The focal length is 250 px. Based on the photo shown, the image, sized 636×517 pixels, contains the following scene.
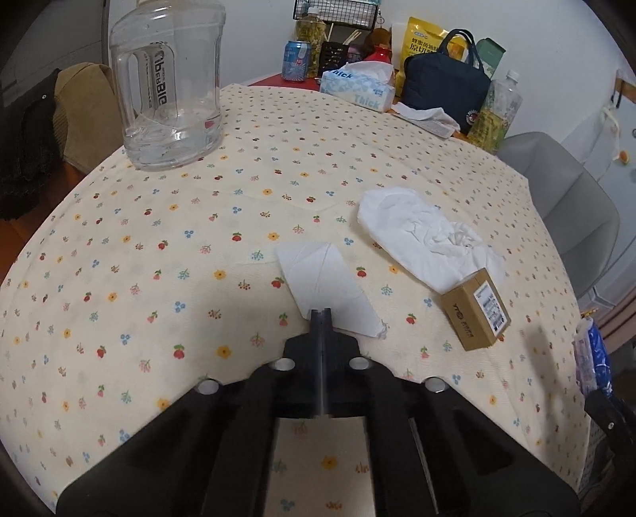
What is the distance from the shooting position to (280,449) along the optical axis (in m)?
0.090

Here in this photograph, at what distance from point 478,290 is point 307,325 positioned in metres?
0.110

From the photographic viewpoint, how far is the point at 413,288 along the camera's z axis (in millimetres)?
164

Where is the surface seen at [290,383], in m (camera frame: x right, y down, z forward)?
(-0.009, 0.044, 0.075)

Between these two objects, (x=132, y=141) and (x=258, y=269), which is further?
(x=132, y=141)

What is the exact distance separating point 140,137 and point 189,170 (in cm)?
6.8

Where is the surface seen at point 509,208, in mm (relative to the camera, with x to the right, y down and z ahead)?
(295, -71, 287)

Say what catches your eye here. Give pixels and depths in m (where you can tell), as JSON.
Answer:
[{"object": "crumpled white tissue", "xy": [421, 235], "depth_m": 0.180}, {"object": "flat folded white tissue", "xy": [322, 278], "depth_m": 0.156}, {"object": "large clear water jug", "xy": [169, 84]}, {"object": "small brown cardboard box", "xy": [475, 310], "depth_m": 0.124}]

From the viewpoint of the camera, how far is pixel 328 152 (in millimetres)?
262

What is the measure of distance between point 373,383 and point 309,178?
0.192 meters

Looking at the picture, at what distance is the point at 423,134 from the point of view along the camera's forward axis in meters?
0.381

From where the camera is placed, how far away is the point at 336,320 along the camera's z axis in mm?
139

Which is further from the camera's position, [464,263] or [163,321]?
[464,263]

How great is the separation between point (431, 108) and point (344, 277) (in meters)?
0.550

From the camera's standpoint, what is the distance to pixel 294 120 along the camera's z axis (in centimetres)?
31.2

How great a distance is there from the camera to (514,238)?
0.237 metres

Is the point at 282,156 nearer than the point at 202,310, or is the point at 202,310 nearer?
the point at 202,310

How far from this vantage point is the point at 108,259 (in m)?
0.133
